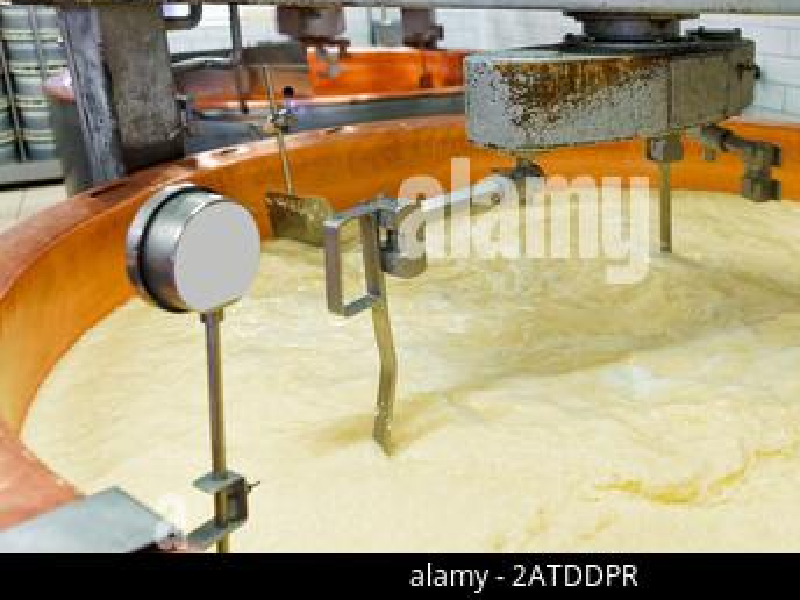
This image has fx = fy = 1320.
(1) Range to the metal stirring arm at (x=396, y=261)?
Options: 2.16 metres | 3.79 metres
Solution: 2.16 metres
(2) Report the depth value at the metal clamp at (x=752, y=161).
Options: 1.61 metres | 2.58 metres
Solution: 2.58 metres
